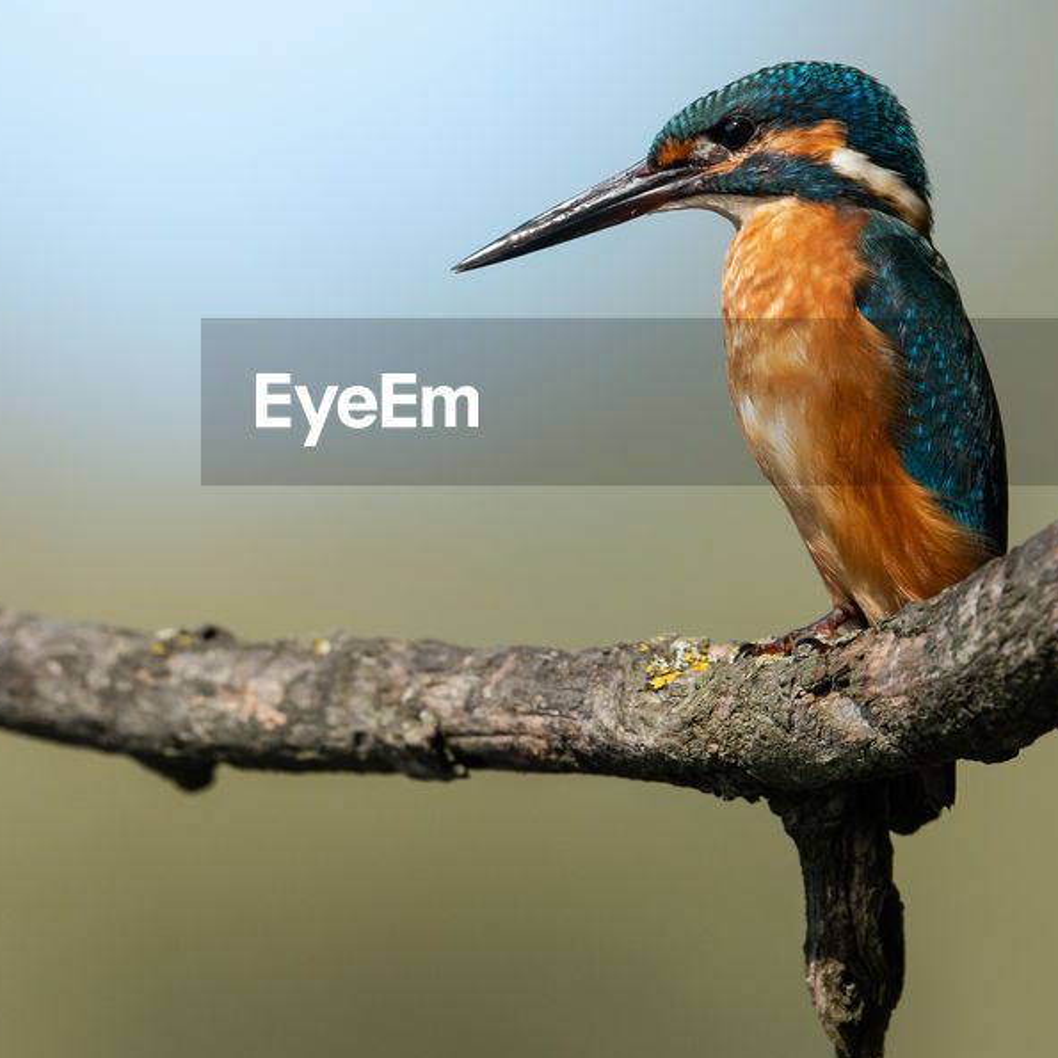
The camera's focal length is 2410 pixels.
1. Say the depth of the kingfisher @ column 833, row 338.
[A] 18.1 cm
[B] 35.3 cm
[B] 35.3 cm
